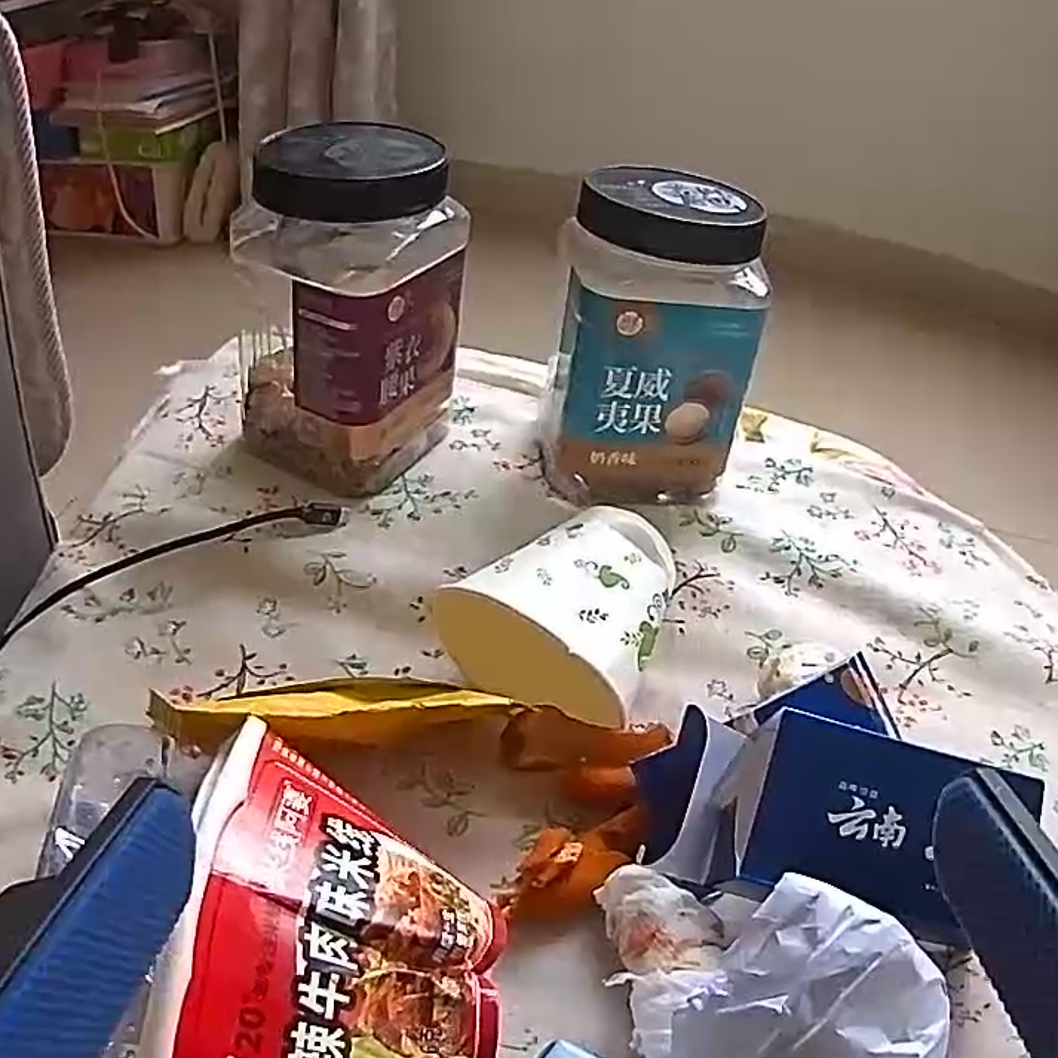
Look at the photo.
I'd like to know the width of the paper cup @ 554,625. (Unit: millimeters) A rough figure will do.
76mm
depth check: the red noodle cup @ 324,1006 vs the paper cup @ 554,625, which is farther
the paper cup
